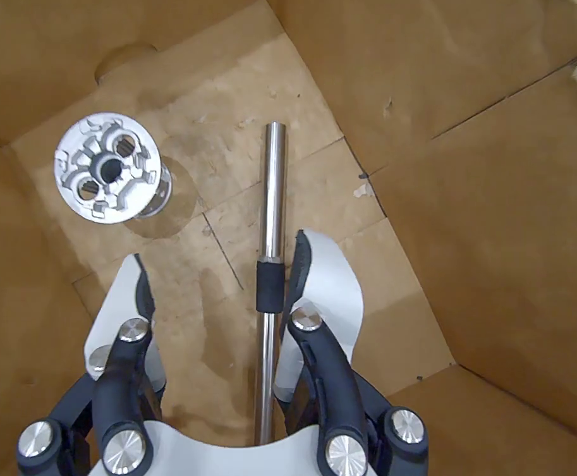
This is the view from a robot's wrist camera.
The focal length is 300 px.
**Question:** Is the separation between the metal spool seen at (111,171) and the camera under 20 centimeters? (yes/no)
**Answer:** Yes.

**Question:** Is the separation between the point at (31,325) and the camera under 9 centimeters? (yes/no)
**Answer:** No.

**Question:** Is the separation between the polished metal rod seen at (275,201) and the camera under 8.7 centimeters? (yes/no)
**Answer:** No.

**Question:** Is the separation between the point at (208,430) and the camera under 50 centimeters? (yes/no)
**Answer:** Yes.

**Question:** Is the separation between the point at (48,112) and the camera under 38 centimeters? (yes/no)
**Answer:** Yes.

